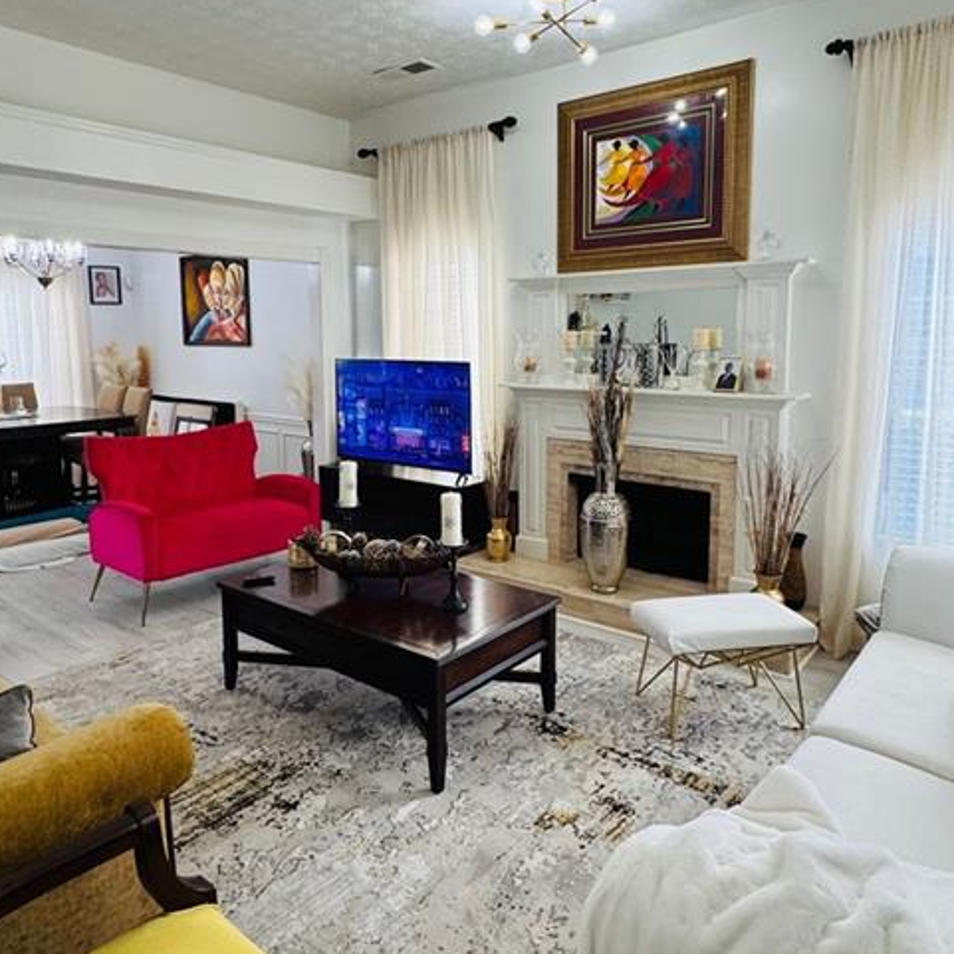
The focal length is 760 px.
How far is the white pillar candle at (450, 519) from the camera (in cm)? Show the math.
Opposite edges: (452, 490), (452, 549)
Physical span ~ 22.4 cm
Apparent span = 549 - 490 = 59 px
Depth = focal length * physical span / apparent span = 760 * 22.4 / 59 = 288.5 cm
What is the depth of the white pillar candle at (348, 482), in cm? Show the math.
Opposite edges: (348, 459), (348, 510)
Physical span ~ 22.1 cm
Apparent span = 510 - 459 = 51 px
Depth = focal length * physical span / apparent span = 760 * 22.1 / 51 = 329.3 cm
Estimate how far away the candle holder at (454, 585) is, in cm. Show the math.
Opposite edges: (452, 546), (457, 614)
Physical span ~ 25.9 cm
Apparent span = sqrt((457 - 452)**2 + (614 - 546)**2) = 68 px
Depth = focal length * physical span / apparent span = 760 * 25.9 / 68 = 289.5 cm
